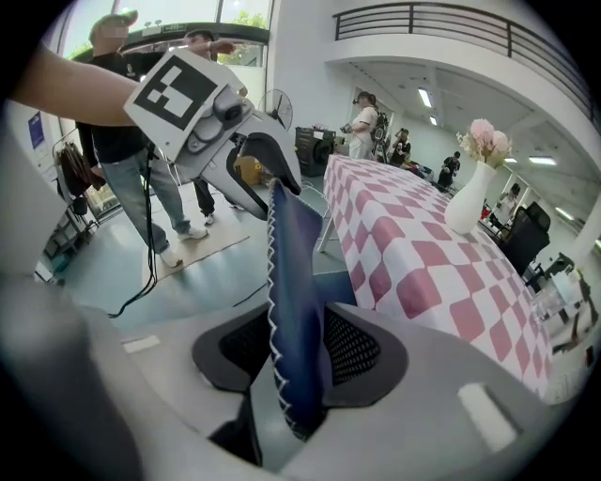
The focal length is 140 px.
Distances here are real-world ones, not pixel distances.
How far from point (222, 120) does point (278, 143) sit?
67 mm

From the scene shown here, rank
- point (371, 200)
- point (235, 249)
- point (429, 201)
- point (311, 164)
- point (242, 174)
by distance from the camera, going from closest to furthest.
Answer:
point (371, 200) < point (429, 201) < point (235, 249) < point (242, 174) < point (311, 164)

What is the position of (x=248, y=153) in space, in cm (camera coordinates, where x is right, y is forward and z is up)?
(-7.7, 17.0, 11.3)

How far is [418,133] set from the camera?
9.833 ft

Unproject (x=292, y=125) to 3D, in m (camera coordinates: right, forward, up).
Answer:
(-0.202, 2.046, 1.894)

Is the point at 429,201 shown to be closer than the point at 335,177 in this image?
Yes

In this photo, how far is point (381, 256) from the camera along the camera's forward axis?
272 millimetres

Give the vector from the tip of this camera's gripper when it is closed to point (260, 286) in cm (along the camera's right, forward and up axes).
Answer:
(-28.3, 77.3, -28.2)

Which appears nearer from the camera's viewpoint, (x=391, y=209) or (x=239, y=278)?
(x=391, y=209)

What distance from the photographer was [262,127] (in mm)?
132

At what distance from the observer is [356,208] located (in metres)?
0.41

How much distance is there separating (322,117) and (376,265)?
10.171 feet

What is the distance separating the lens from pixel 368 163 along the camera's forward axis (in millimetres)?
681

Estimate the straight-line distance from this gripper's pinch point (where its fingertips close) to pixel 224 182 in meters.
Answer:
0.14

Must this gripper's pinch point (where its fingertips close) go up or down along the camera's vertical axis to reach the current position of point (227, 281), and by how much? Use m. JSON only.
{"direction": "down", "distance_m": 0.260}

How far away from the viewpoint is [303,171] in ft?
7.86

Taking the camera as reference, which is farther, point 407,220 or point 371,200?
point 371,200

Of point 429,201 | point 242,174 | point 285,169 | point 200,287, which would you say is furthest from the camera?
point 242,174

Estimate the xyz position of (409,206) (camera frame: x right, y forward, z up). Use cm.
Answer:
(30.7, 34.8, 8.6)

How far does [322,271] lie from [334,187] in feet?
2.04

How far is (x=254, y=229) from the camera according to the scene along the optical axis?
1269 millimetres

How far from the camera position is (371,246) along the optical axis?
12.39 inches

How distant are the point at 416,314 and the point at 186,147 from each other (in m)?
0.35

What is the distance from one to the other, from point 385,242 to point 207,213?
4.941 feet

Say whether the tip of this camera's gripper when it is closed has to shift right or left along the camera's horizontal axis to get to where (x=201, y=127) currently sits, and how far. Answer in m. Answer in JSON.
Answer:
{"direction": "left", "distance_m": 0.090}

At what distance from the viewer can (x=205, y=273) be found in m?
0.87

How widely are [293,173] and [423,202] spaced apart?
0.47 m
